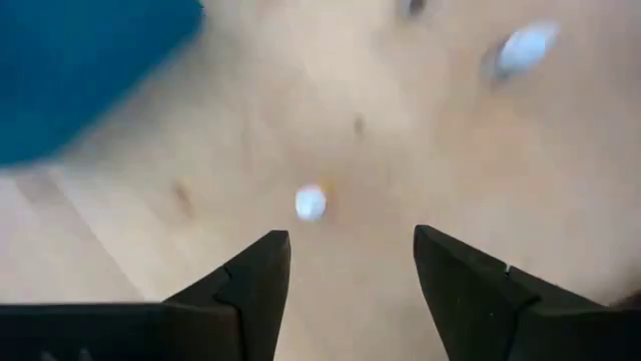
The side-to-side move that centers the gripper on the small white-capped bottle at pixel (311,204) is 1.9 cm left.
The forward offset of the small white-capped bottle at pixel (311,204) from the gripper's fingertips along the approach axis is 9.6 cm.
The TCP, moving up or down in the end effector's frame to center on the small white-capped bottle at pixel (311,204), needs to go 3.2 cm down.
